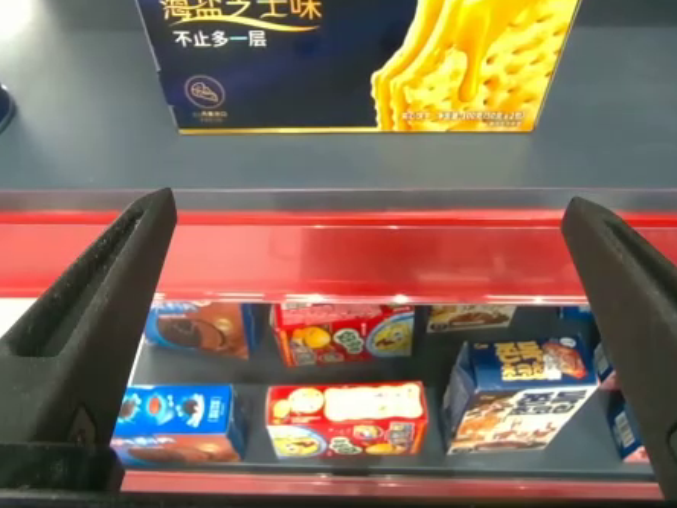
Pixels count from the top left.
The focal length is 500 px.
Prompt: What's the real length of the red box @ [327, 418], longest dimension?
Response: 147 millimeters.

